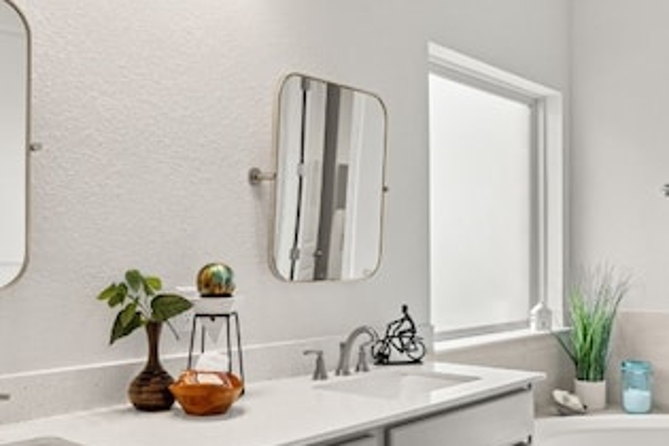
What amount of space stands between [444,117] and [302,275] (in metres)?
1.23

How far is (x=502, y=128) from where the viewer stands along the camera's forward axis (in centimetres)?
374

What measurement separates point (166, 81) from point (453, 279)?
1688 mm

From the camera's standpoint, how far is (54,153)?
183 centimetres

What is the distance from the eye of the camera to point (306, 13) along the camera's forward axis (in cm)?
252

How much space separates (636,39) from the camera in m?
3.80

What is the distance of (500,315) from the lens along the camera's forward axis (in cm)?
363

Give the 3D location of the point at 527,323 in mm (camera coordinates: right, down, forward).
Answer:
(883, 463, 3768)

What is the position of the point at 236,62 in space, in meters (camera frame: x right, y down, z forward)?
(-0.27, -0.44, 2.28)

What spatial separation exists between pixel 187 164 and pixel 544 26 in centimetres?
222

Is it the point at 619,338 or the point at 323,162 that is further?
the point at 619,338

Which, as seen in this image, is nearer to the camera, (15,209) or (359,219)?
(15,209)

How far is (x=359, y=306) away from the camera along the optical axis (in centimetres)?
269

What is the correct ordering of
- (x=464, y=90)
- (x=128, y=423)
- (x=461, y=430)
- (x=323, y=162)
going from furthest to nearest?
(x=464, y=90) > (x=323, y=162) > (x=461, y=430) > (x=128, y=423)

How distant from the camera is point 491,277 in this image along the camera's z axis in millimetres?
3600

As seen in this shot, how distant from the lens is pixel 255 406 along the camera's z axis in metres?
1.95

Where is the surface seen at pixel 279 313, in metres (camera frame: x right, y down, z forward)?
(-0.16, 0.26, 2.39)

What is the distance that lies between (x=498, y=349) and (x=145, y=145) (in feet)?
5.89

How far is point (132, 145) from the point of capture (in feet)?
6.55

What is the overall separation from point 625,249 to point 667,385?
2.08 ft

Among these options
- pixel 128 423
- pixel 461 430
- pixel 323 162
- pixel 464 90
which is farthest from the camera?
pixel 464 90

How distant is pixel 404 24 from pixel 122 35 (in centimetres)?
123

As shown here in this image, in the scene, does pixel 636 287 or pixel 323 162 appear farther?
pixel 636 287
